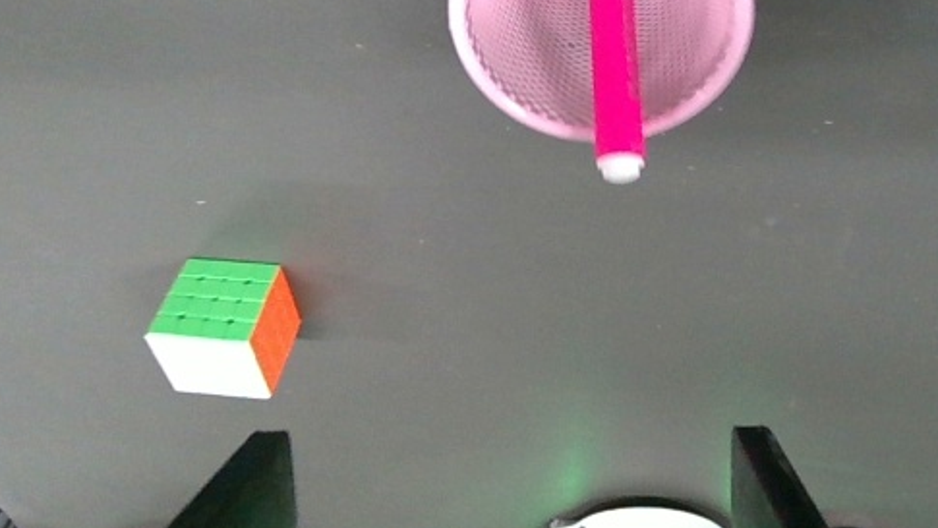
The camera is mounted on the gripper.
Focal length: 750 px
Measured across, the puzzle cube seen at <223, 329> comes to 8.8 centimeters.
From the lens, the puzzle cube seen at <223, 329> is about 42.8 centimeters away.
